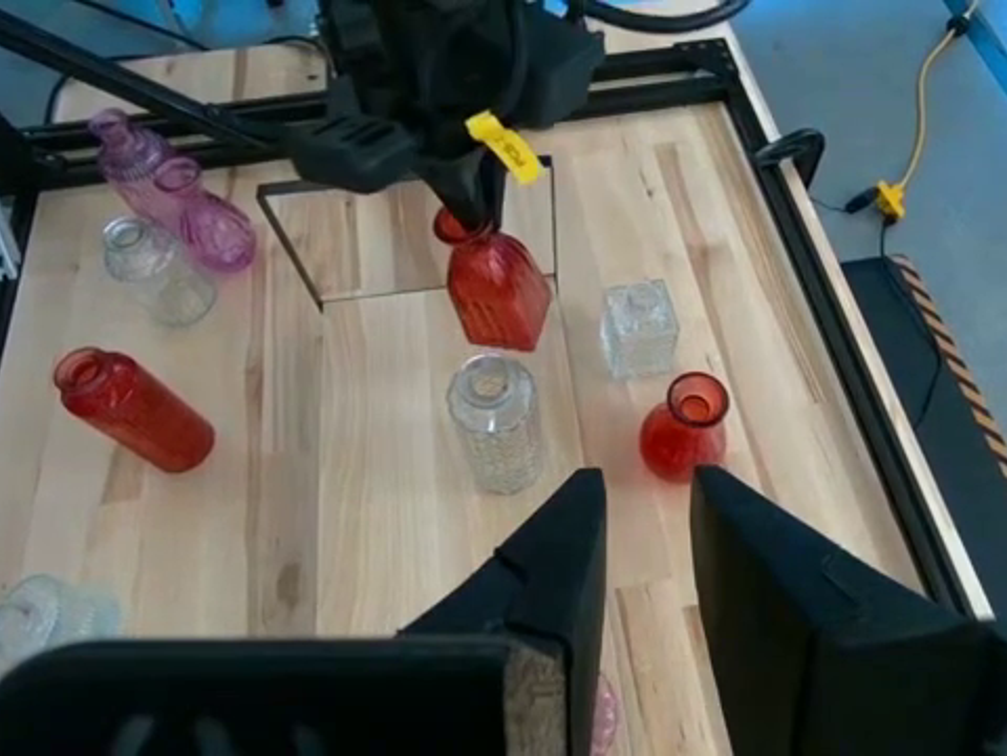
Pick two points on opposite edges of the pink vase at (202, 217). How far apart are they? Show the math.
Physical size ~ 4.7 cm
Edge pixels: (181, 238), (221, 200)
Apparent size = sqrt((221 - 181)**2 + (238 - 200)**2) = 55 px
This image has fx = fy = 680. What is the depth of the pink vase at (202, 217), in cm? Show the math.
Distance from the camera = focal length * physical size / apparent size = 680 * 4.7 / 55 = 58.1 cm
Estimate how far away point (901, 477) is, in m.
0.552
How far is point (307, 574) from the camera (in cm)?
51.6
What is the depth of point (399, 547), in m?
0.484
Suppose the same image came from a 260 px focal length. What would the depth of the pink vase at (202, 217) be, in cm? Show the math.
Distance from the camera = focal length * physical size / apparent size = 260 * 4.7 / 55 = 22.2 cm
